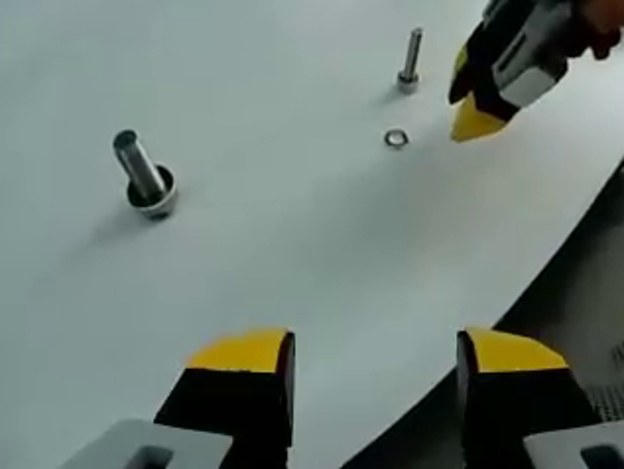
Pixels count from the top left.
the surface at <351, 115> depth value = 32.5cm
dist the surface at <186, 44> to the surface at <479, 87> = 29.2cm
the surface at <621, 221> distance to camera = 26.6cm
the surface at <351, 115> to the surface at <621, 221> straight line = 24.0cm
